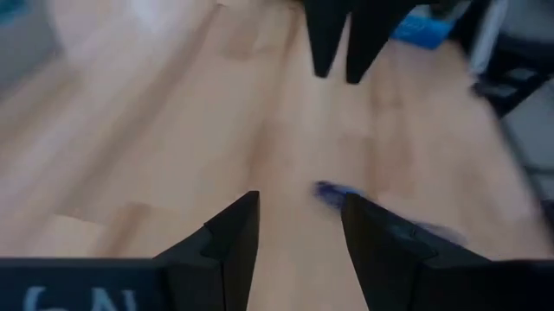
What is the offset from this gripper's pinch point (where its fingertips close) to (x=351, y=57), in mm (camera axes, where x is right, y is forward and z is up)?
(42, 90, 92)

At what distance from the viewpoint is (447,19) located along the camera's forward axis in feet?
1.699

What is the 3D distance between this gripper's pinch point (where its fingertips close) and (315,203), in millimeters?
170

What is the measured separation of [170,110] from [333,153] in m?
0.192

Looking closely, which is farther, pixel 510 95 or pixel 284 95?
pixel 510 95

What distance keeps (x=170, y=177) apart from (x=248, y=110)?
0.126 m

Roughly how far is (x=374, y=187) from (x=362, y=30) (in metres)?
0.168

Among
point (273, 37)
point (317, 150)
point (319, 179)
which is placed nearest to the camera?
point (319, 179)

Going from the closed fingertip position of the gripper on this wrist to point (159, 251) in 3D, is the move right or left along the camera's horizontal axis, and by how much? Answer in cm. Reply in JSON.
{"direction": "left", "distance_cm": 10.5}

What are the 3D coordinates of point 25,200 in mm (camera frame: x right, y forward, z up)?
(-207, 226, -34)

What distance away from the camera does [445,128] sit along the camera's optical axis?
393 millimetres

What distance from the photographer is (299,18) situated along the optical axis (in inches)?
20.48

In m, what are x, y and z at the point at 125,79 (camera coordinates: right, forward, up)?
(-0.184, 0.334, 0.095)

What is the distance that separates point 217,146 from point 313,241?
0.138 m

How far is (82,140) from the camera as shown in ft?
0.888

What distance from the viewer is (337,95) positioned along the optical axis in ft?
1.287

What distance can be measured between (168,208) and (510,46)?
722mm

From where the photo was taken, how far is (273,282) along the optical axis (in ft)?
0.735

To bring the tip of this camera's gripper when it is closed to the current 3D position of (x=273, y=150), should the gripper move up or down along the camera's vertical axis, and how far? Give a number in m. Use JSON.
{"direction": "up", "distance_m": 0.028}

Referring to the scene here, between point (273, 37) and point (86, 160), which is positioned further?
point (273, 37)

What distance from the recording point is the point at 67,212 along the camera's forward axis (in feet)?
0.743

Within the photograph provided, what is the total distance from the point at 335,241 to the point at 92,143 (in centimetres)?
25.1

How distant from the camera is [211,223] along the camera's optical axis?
7.7 cm

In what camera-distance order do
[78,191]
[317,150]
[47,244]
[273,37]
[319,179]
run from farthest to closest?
[273,37], [317,150], [319,179], [78,191], [47,244]

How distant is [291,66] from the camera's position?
1.365ft

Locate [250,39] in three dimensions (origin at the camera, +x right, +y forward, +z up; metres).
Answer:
(-0.045, 0.443, 0.190)

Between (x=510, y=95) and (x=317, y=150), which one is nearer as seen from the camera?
(x=317, y=150)
